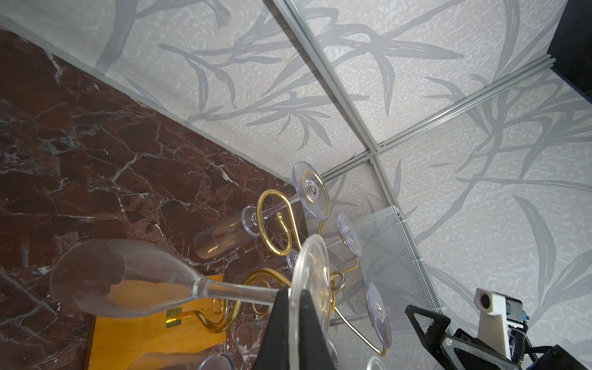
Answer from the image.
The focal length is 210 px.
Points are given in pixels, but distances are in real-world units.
| Euclidean the spot at pixel [328, 344]–the spot at pixel [111, 175] | 820mm |
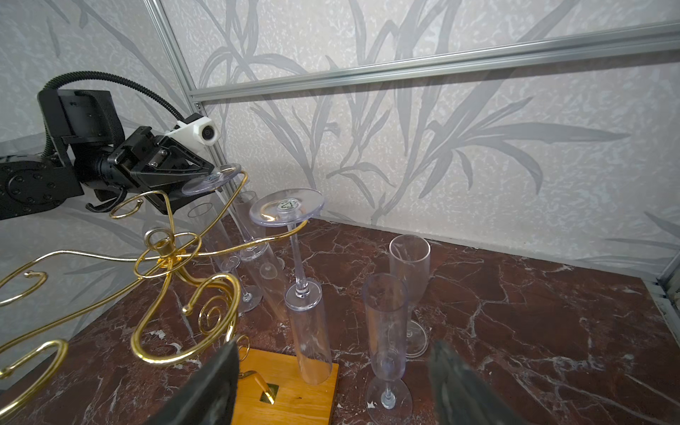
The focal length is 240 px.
| Euclidean the spot at pixel [417, 47]–the spot at pixel [425, 245] | 377mm |
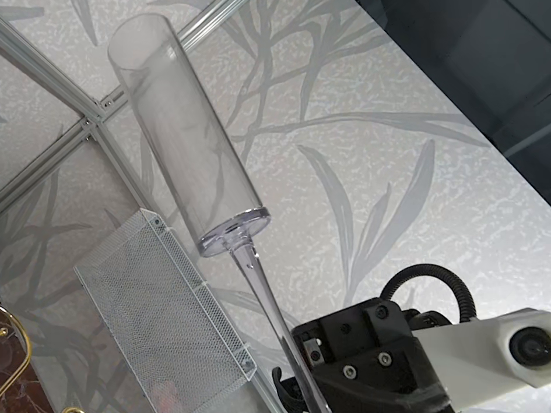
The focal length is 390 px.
| Euclidean the spot at pixel [133, 145]–the spot at pixel [105, 205] | 141mm |
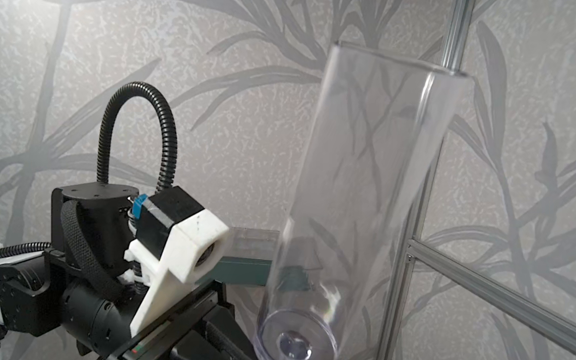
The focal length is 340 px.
| Euclidean the spot at pixel [13, 130]–the spot at pixel [363, 328] | 912mm |
